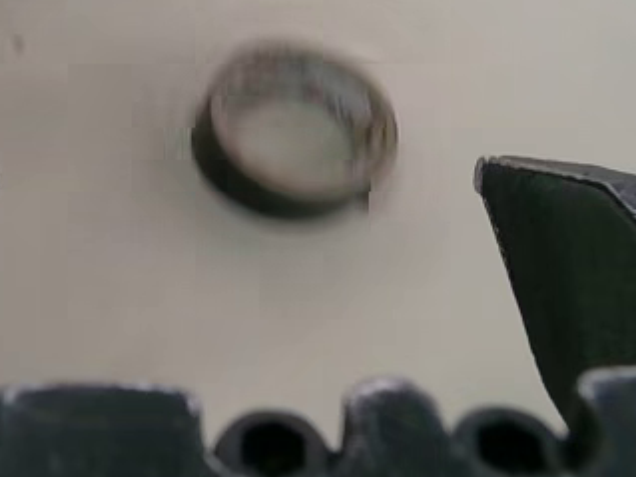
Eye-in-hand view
- Tell me if the spot at pixel column 593, row 288 is nearer to the camera than 200 mm.
- Yes
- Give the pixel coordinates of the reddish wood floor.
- I can't see the reddish wood floor here.
- What distance is there between the spot at pixel column 579, row 238 and the spot at pixel column 489, row 186 (millimetres)? A rough figure will do.
- Around 22 mm
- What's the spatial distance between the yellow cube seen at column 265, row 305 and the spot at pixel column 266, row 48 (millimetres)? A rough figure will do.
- No yellow cube in view, so I can't say.
